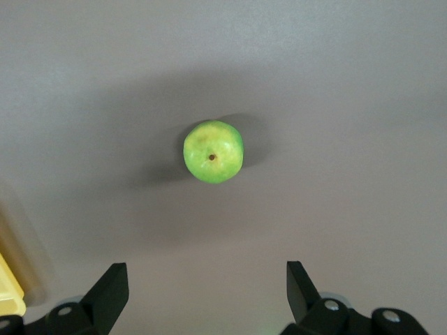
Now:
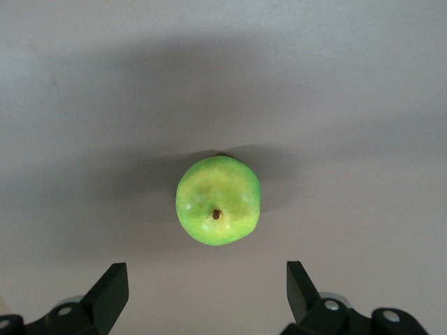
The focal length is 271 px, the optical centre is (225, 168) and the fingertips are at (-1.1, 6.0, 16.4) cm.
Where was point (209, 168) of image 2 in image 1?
[205, 125]
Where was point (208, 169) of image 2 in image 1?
[204, 126]
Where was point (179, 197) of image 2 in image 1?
[185, 147]
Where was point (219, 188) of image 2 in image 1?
[212, 137]
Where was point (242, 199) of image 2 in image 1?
[229, 144]
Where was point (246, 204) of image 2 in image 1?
[232, 147]
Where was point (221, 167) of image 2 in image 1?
[213, 124]
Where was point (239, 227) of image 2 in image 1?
[228, 164]
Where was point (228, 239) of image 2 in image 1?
[221, 175]
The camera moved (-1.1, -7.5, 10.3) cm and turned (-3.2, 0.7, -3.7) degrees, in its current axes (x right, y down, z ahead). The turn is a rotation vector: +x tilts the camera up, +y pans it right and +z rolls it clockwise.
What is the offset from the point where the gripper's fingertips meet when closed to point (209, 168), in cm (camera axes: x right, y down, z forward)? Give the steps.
Same point in image 1: (205, 125)
Lens distortion: small
Corrected for the turn = (205, 125) rotated by (3.2, -0.7, 3.7) degrees = (205, 108)
Parallax in y = 108 - 168 = -60 px
Pixels from centre = 108 - 168 = -60 px
Depth = (focal length · move down - pixels from centre · move ahead) / parallax = (271 · (-7.5) - (-60) · 10.3) / (-60) = (-2032.5 - (-618)) / (-60) = -1414.5 / (-60) = 23.6 cm
Right of the camera = (x - centre x) · depth / focal length = (209 - 225) · 23.6 / 271 = -1.4 cm
Down from the camera = (y - centre y) · depth / focal length = (168 - 168) · 23.6 / 271 = 0.0 cm
Offset = (right, down, depth) - fingertips = (-1.4, 0.0, 23.6) - (-1.1, 6.0, 16.4) = (-0.3, -6.0, 7.2) cm
Between the fingers? no
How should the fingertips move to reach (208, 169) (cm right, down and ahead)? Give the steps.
Same point in image 1: (204, 126)
Lens distortion: small
Corrected for the turn = (204, 126) rotated by (3.2, -0.7, 3.7) degrees = (204, 109)
Parallax in y = 109 - 169 = -60 px
Pixels from centre = 109 - 168 = -59 px
Depth = (focal length · move down - pixels from centre · move ahead) / parallax = (271 · (-7.5) - (-59) · 10.3) / (-60) = (-2032.5 - (-607.7)) / (-60) = -1424.8 / (-60) = 23.7 cm
Right of the camera = (x - centre x) · depth / focal length = (208 - 225) · 23.7 / 271 = -1.5 cm
Down from the camera = (y - centre y) · depth / focal length = (169 - 168) · 23.7 / 271 = 0.1 cm
Offset = (right, down, depth) - fingertips = (-1.5, 0.1, 23.7) - (-1.1, 6.0, 16.4) = (-0.4, -5.9, 7.3) cm
Between the fingers? no
